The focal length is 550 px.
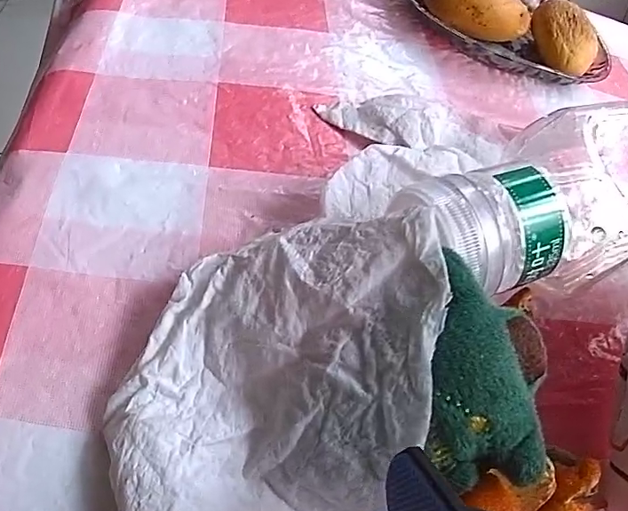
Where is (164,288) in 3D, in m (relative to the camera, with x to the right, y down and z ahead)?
(-0.048, 0.010, 0.171)

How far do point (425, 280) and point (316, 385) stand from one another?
1.49 inches

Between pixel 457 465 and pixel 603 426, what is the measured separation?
0.08 m

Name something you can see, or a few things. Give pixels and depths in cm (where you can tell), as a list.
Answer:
- crumpled white tissue (258,478): 13.6 cm
- empty clear plastic bottle (577,194)

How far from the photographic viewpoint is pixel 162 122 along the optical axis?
0.22 meters

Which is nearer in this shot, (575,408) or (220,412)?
(220,412)

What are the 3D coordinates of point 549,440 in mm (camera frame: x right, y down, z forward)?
(83, 58, 166)

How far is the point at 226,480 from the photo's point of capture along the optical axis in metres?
0.13

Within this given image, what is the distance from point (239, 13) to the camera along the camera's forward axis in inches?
10.93

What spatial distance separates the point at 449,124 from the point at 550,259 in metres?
0.10

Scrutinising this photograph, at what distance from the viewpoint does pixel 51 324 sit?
0.509ft

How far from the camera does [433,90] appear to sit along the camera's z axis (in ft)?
0.87

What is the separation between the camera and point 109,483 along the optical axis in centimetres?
13.2

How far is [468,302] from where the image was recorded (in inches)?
5.30

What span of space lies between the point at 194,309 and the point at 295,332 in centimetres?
3.1

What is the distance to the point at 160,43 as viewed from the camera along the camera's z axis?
251 mm

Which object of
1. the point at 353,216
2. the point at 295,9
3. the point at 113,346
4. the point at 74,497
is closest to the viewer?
the point at 74,497

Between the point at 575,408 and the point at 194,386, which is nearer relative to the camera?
the point at 194,386
